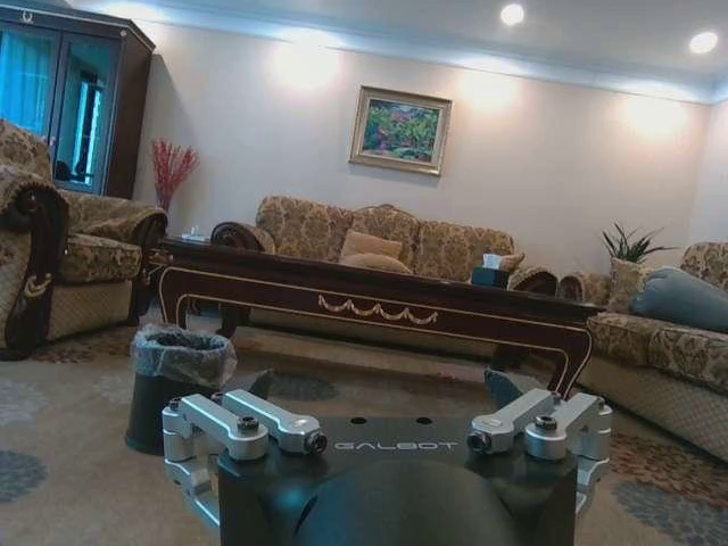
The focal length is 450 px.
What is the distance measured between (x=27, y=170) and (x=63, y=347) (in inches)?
38.43

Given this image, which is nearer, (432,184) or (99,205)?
(99,205)

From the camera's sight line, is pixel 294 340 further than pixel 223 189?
No

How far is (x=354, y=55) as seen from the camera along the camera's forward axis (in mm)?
3782

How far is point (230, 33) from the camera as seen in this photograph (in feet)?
12.376

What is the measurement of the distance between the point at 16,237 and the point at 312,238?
84.15 inches

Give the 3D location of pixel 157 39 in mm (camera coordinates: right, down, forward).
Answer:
(-1726, -2032, 3769)

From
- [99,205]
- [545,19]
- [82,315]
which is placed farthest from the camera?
[545,19]

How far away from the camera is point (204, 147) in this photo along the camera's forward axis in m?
3.798

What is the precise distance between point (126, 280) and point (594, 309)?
213.6 centimetres

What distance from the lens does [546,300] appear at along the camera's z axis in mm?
1659

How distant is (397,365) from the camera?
246.8 centimetres

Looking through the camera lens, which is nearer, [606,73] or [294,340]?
[294,340]

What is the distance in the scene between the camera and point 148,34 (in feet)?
12.371

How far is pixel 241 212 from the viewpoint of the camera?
3.808 metres

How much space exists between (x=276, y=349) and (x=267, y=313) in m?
0.442

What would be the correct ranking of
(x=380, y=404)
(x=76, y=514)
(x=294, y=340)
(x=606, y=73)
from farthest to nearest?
(x=606, y=73), (x=294, y=340), (x=380, y=404), (x=76, y=514)

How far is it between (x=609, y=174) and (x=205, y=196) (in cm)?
347.5

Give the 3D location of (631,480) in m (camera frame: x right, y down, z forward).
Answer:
(0.836, 0.627, 1.353)

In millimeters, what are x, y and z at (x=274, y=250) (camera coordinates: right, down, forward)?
(-627, -191, 3305)

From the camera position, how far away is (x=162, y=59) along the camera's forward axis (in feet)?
12.388

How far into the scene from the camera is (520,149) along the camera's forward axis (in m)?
3.801

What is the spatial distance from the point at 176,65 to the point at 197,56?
0.631 ft
